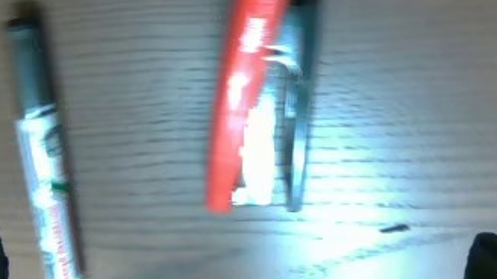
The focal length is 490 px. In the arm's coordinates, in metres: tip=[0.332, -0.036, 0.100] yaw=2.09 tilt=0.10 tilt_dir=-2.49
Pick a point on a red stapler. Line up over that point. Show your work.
Red stapler: at (264, 96)
Where the gripper would land: (231, 88)
Error right in the picture ~ 0.012 m
Error up in the picture ~ -0.005 m
Picture right, in the arm's axes = (cos(yaw), sin(yaw)) = (cos(2.09), sin(2.09)) = (-0.496, 0.868)
Picture up, in the arm's axes = (-sin(yaw), cos(yaw)) = (-0.868, -0.496)
Move = error right * picture right + error up * picture up = 0.012 * (-0.496, 0.868) + (-0.005) * (-0.868, -0.496) = (-0.002, 0.013) m
New position = tip + move = (0.332, -0.036) + (-0.002, 0.013) = (0.330, -0.023) m
Length of the move = sqrt((-0.002)**2 + 0.013**2) = 0.013 m
Already lined up (within 0.02 m)? 0.013 < 0.02, so yes
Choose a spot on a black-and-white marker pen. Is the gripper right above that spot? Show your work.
Black-and-white marker pen: at (38, 125)
Where the gripper would land: (231, 88)
Error right in the picture ~ -0.076 m
Error up in the picture ~ -0.020 m
Picture right, in the arm's axes = (cos(yaw), sin(yaw)) = (cos(2.09), sin(2.09)) = (-0.496, 0.868)
Picture up, in the arm's axes = (-sin(yaw), cos(yaw)) = (-0.868, -0.496)
Move = error right * picture right + error up * picture up = -0.076 * (-0.496, 0.868) + (-0.020) * (-0.868, -0.496) = (0.055, -0.056) m
New position = tip + move = (0.332, -0.036) + (0.055, -0.056) = (0.387, -0.092) m
Length of the move = sqrt(0.055**2 + (-0.056)**2) = 0.078 m
Lined up (within 0.02 m)? 0.078 >= 0.02, so no
